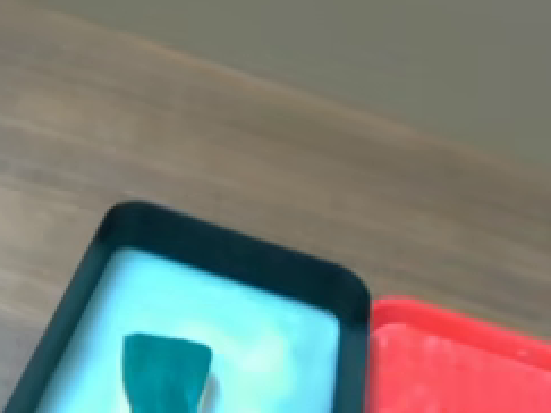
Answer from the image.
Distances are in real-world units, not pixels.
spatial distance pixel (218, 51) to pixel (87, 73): 145 millimetres
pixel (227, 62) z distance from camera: 757 millimetres
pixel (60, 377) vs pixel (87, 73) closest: pixel (60, 377)
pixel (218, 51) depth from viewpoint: 752 millimetres
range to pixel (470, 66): 721 millimetres
